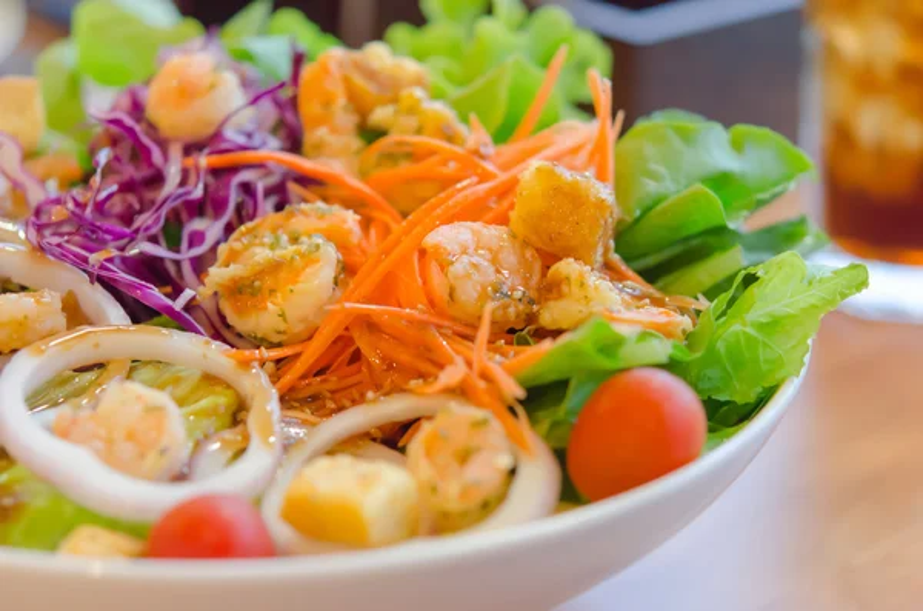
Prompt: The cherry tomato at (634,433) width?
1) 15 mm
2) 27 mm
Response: 2

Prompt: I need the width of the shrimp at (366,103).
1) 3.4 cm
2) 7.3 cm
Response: 1

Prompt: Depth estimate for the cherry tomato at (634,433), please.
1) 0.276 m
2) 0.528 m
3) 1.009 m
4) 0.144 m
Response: 1

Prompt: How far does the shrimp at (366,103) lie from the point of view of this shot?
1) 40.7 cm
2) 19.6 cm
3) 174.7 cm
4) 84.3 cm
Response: 1

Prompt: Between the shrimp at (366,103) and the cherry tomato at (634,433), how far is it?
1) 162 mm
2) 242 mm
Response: 1

